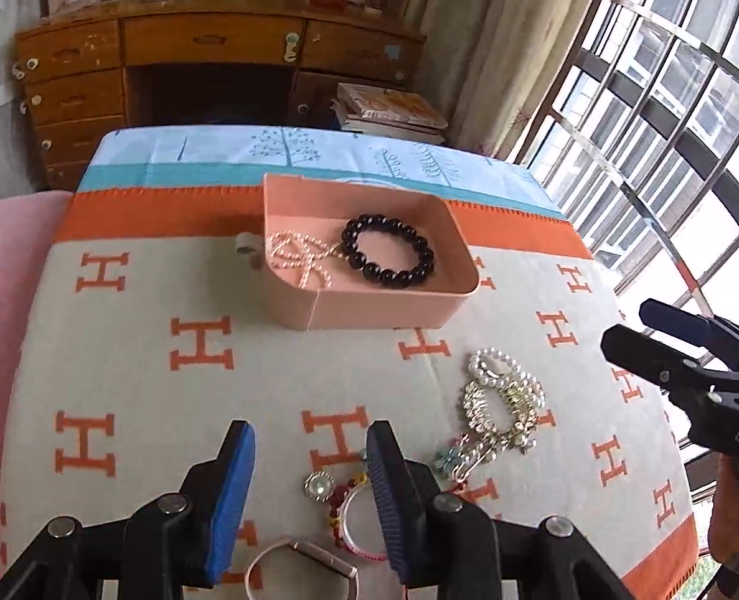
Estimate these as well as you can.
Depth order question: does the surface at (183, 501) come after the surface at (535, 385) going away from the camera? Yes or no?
No
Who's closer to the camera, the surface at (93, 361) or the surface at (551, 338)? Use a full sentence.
Of the two, the surface at (93, 361) and the surface at (551, 338), the one nearest the camera is the surface at (93, 361).
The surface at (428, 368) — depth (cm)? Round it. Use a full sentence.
The image puts the surface at (428, 368) at a depth of 30 centimetres.
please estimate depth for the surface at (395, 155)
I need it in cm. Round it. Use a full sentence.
In camera coordinates, the surface at (395, 155) has a depth of 50 centimetres.
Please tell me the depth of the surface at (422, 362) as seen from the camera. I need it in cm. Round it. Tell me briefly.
The depth of the surface at (422, 362) is 30 centimetres.
